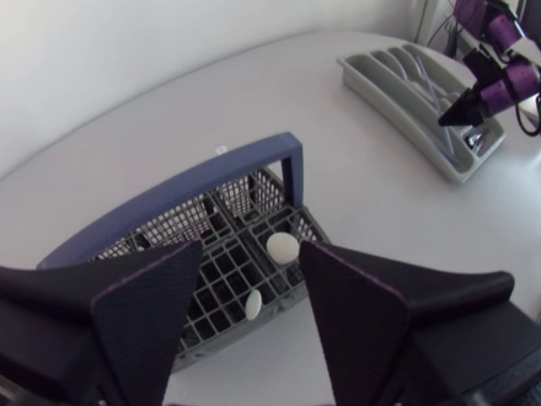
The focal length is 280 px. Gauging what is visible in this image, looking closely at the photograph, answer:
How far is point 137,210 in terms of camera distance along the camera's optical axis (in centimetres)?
14.9

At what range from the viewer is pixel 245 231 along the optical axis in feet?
0.83

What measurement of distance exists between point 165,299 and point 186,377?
28.3 centimetres

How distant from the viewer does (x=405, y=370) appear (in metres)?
0.04

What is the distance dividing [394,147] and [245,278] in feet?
1.25

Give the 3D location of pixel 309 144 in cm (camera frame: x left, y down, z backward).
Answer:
(-6.7, -9.9, -46.7)

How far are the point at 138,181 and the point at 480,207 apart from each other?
0.60m

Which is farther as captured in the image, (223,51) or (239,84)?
(223,51)

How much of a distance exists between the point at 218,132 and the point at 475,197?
1.608 feet

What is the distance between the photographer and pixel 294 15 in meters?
0.66

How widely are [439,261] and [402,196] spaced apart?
0.12m

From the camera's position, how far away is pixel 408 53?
0.56m

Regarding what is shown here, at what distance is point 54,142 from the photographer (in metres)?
0.48

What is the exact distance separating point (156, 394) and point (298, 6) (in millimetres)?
841

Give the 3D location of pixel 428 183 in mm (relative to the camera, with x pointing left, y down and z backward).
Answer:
(-273, -26, -425)

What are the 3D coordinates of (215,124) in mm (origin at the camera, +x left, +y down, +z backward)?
(100, -143, -491)

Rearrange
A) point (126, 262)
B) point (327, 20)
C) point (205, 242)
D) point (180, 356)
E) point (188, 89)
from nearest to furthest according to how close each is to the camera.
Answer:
point (126, 262), point (180, 356), point (205, 242), point (188, 89), point (327, 20)

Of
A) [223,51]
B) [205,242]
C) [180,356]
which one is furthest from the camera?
[223,51]

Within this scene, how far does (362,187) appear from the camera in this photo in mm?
421

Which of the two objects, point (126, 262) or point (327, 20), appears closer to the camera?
point (126, 262)

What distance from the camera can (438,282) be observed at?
5.2 centimetres

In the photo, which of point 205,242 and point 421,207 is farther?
point 421,207

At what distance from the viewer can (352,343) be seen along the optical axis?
0.219 feet
